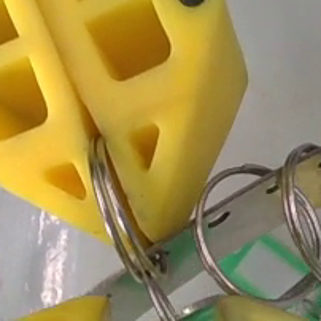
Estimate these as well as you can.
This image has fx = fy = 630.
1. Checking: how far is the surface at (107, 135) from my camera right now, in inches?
3.5
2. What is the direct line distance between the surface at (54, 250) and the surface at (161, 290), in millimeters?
168
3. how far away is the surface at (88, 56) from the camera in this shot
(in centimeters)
8.9
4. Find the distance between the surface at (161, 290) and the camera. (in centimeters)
10.0
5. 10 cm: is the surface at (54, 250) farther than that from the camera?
Yes
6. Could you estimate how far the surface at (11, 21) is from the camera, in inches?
3.7
